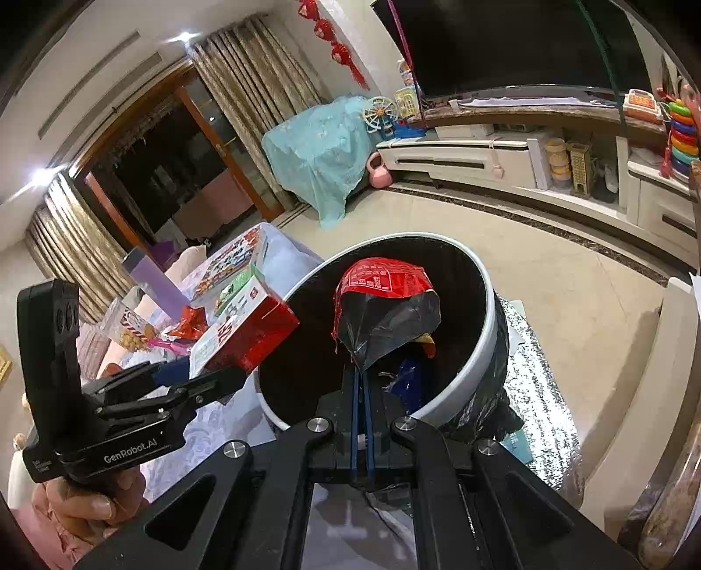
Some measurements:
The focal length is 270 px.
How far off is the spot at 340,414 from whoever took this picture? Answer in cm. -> 9.0
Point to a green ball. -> No green ball in view.
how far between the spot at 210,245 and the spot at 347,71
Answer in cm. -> 284.0
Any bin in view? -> Yes.
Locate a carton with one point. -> 249,329
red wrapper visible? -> Yes.
